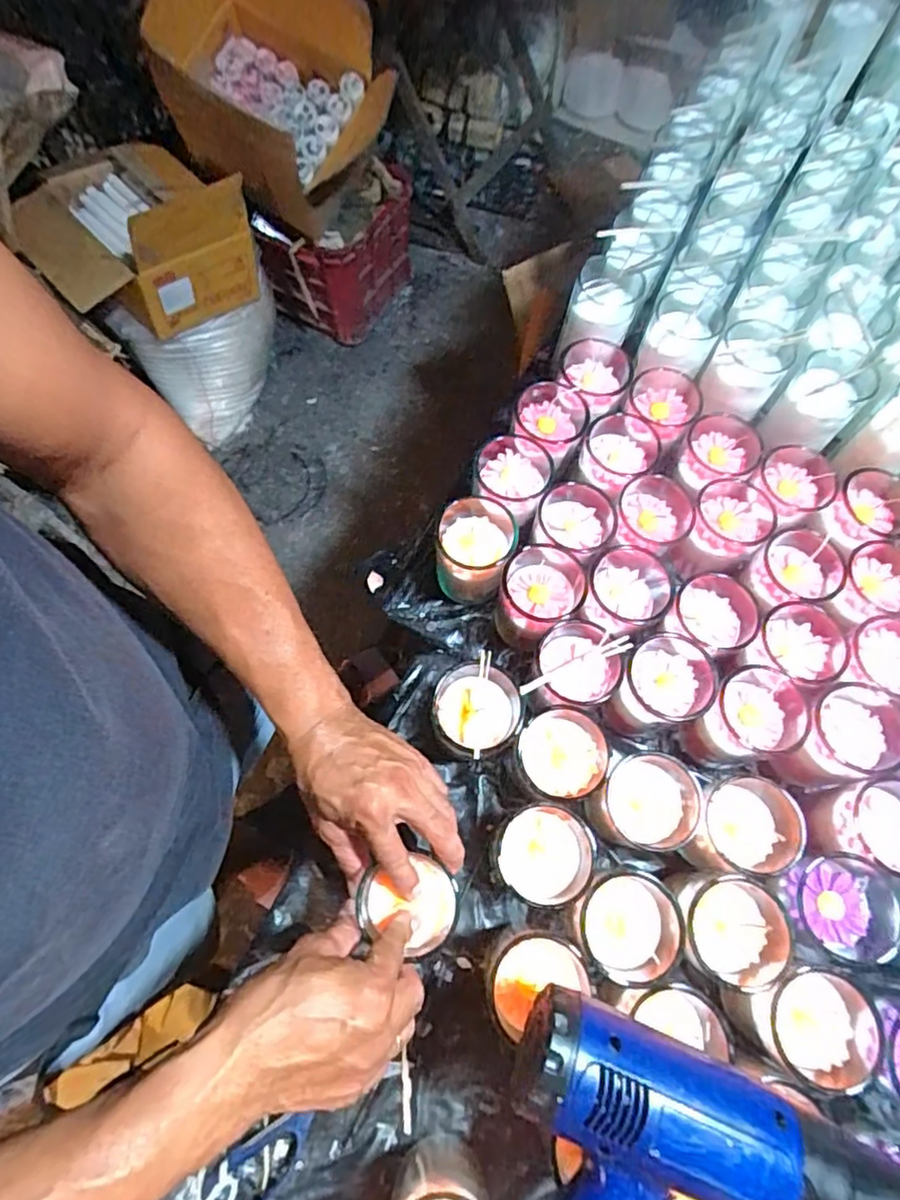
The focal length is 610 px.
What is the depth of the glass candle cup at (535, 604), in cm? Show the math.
Opposite edges: (532, 546), (532, 649)
Actual span ≈ 9.5 cm
Span in the image = 649 - 546 = 103 px
Distance = focal length · actual span / span in the image = 610 · 9.5 / 103 = 56.3 cm
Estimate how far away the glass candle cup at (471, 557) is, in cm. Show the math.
Opposite edges: (473, 497), (473, 604)
Actual span ≈ 10.1 cm
Span in the image = 604 - 497 = 107 px
Distance = focal length · actual span / span in the image = 610 · 10.1 / 107 = 57.6 cm
